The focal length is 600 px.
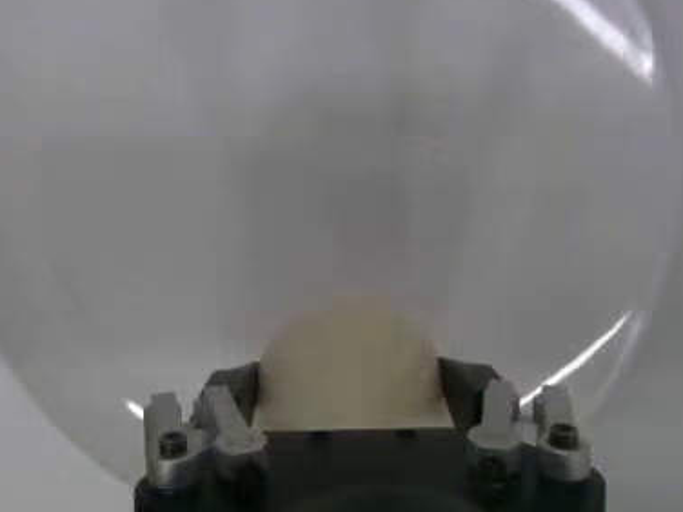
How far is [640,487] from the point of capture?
0.300m

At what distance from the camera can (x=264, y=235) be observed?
0.281 meters

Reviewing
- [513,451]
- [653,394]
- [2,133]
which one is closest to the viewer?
[513,451]

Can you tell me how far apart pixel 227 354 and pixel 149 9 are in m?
0.161

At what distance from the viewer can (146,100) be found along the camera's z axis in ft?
0.894

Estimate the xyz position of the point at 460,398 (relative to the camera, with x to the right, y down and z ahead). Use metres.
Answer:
(0.041, 0.049, 0.210)

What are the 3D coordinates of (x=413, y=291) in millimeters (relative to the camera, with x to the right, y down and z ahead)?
(34, 17, 288)

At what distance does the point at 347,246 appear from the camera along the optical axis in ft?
0.933

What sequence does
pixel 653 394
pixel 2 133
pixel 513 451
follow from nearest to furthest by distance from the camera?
1. pixel 513 451
2. pixel 2 133
3. pixel 653 394

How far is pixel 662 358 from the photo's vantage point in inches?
11.76

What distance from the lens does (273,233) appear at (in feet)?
0.924

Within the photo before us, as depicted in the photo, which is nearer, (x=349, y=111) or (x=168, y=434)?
(x=168, y=434)

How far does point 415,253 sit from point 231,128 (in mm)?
104

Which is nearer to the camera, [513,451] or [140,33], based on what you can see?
[513,451]

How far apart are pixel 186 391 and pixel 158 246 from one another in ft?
0.225

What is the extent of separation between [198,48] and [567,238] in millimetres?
196

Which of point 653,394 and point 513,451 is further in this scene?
point 653,394

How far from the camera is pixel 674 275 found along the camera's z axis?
0.298 metres

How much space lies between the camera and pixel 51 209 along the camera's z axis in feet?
0.882

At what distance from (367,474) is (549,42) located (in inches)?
8.87

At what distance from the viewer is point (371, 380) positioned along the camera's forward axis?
22.7cm

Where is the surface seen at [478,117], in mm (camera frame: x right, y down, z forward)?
(65, -66, 286)

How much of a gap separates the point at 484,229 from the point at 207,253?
13.1 centimetres
